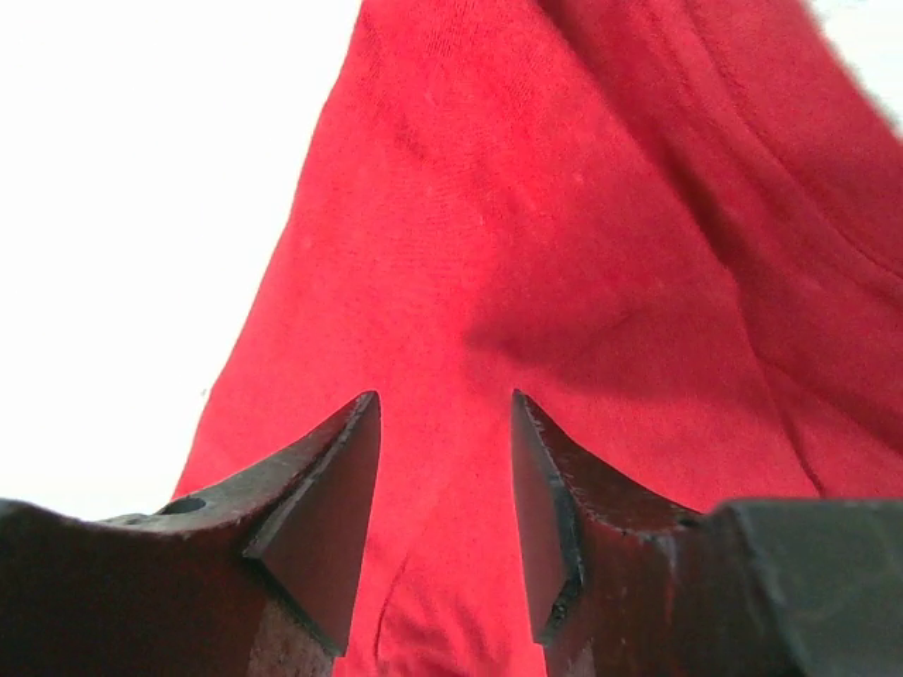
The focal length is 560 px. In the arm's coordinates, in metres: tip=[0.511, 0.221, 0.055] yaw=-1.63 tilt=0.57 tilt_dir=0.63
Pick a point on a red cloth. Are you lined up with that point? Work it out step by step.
Red cloth: at (618, 210)
Going straight down, the gripper lands at: (484, 354)
Offset right in the image ≈ 0.037 m
Offset up in the image ≈ 0.048 m
Image right, in the arm's axes = (cos(yaw), sin(yaw)) = (cos(-1.63), sin(-1.63)) = (-0.059, -0.998)
Image up, in the arm's axes = (-sin(yaw), cos(yaw)) = (0.998, -0.059)
Move = offset right * image right + offset up * image up = 0.037 * (-0.059, -0.998) + 0.048 * (0.998, -0.059) = (0.046, -0.040) m
Target = tip + move = (0.511, 0.221) + (0.046, -0.040) = (0.557, 0.181) m
Distance to move = sqrt(0.046^2 + (-0.040)^2) = 0.061 m
Lined up (within 0.02 m)? 0.061 >= 0.02, so no
